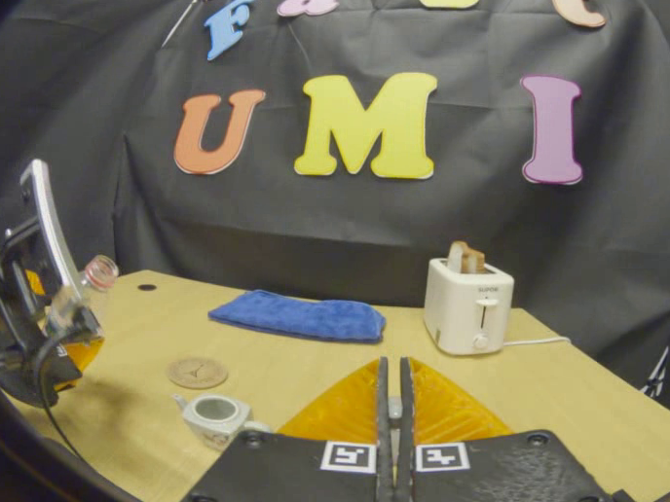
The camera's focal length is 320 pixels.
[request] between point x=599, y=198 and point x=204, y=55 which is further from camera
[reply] point x=204, y=55
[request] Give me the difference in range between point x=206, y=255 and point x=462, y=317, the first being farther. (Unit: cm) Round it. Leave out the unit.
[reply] 43
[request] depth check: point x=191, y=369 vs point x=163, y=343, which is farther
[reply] point x=163, y=343
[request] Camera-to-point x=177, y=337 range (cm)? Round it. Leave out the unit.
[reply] 54
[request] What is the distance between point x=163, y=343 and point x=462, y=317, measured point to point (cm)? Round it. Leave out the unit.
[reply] 53
